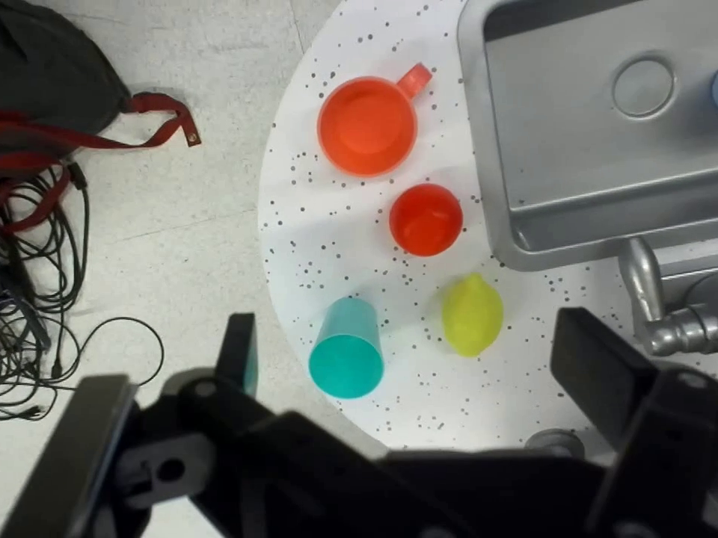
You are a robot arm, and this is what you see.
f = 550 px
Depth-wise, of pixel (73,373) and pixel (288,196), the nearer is pixel (288,196).
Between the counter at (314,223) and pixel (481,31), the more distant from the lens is the counter at (314,223).
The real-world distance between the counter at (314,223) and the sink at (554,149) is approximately 18.2 centimeters.
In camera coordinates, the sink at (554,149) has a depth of 41.1 centimeters.
